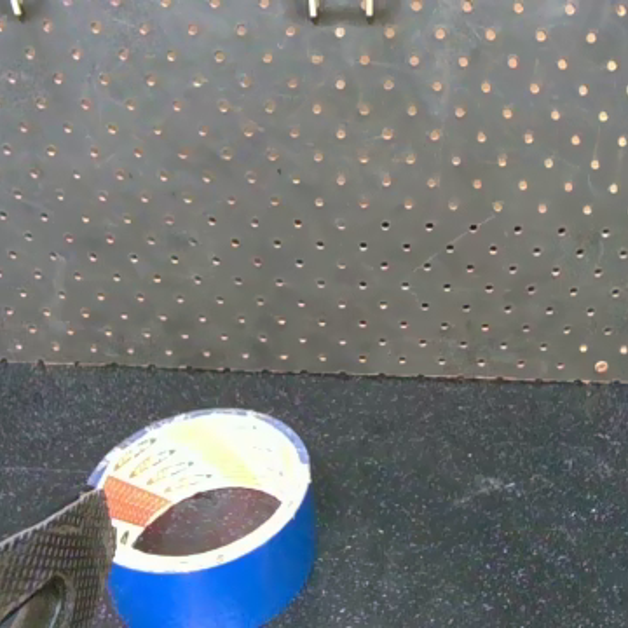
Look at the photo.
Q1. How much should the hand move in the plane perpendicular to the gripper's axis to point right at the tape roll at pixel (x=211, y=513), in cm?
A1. Left: 8.7 cm, then down: 14.6 cm.

